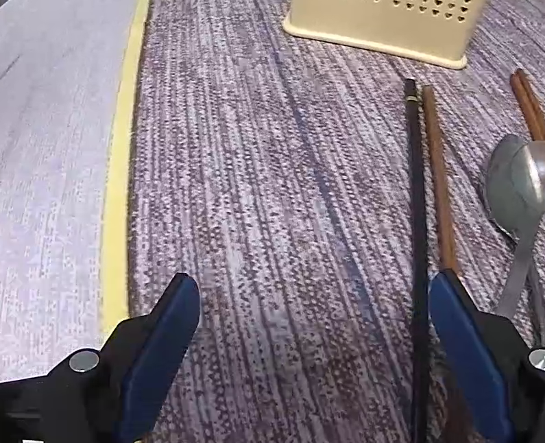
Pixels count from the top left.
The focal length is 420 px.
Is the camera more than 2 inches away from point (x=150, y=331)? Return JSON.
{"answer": true}
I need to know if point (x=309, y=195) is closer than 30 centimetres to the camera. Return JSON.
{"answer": true}
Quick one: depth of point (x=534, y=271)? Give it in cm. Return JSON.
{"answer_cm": 15.7}
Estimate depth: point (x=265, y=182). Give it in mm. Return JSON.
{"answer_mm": 183}
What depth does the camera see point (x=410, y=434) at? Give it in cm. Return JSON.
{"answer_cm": 12.0}
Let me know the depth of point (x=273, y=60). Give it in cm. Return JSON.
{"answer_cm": 24.4}
